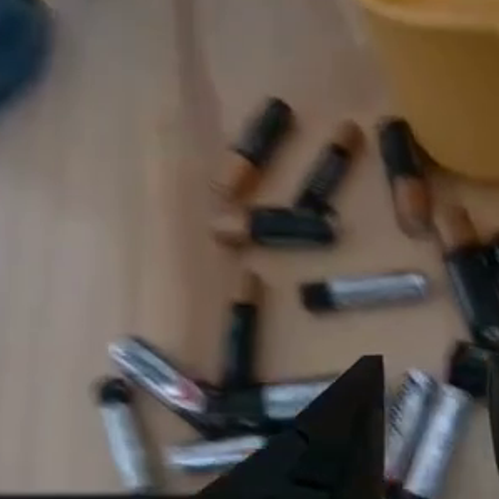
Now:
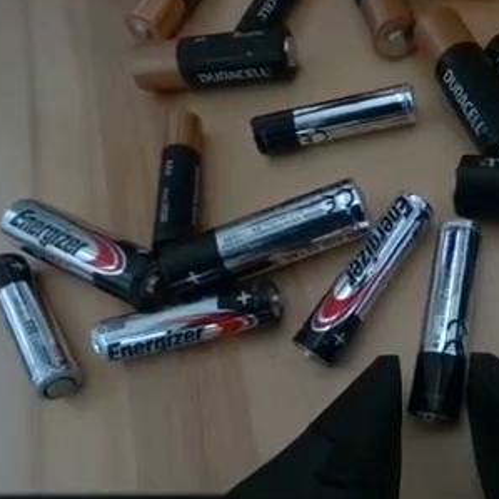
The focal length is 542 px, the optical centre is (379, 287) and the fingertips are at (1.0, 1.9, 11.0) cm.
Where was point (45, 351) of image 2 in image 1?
[139, 464]
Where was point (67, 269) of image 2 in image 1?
[157, 397]
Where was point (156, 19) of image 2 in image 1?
[233, 188]
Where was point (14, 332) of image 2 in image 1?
[110, 443]
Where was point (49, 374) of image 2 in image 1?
[141, 483]
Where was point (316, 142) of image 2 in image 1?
[348, 307]
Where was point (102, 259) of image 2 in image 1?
[182, 394]
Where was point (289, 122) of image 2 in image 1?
[328, 290]
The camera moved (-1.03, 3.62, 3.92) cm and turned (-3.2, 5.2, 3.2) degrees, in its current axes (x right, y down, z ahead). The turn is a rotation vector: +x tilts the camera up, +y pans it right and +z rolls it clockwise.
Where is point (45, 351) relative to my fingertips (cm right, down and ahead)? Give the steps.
Match in image 1: (139, 464)
Lens distortion: small
Without the rotation = (139, 464) rotated by (3.2, -5.2, -3.2) degrees = (92, 453)
Disparity in y = 453 - 351 = 102 px
Pixels from centre = 453 - 287 = 166 px
Depth = (focal length * move down - pixels from centre * move ahead) / disparity = (542 * 3.62 - 166 * 3.92) / 102 = (1962.04 - 650.72) / 102 = 1311.32 / 102 = 12.9 cm
Right of the camera = (x - centre x) * depth / focal length = (45 - 379) * 12.9 / 542 = -7.9 cm
Down from the camera = (y - centre y) * depth / focal length = (351 - 287) * 12.9 / 542 = 1.5 cm
Offset = (right, down, depth) - fingertips = (-7.9, 1.5, 12.9) - (1.0, 1.9, 11.0) = (-8.9, -0.4, 1.9) cm
If I closed now, would that point be between the fingertips? no
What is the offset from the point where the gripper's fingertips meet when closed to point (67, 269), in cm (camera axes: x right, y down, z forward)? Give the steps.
Match in image 1: (157, 397)
Lens distortion: small
Without the rotation = (157, 397) rotated by (3.2, -5.2, -3.2) degrees = (106, 384)
Disparity in y = 384 - 269 = 115 px
Pixels from centre = 384 - 287 = 97 px
Depth = (focal length * move down - pixels from centre * move ahead) / disparity = (542 * 3.62 - 97 * 3.92) / 115 = (1962.04 - 380.24) / 115 = 1581.8 / 115 = 13.8 cm
Right of the camera = (x - centre x) * depth / focal length = (67 - 379) * 13.8 / 542 = -7.9 cm
Down from the camera = (y - centre y) * depth / focal length = (269 - 287) * 13.8 / 542 = -0.5 cm
Offset = (right, down, depth) - fingertips = (-7.9, -0.5, 13.8) - (1.0, 1.9, 11.0) = (-8.9, -2.4, 2.8) cm
If I closed now, would that point be between the fingertips? no
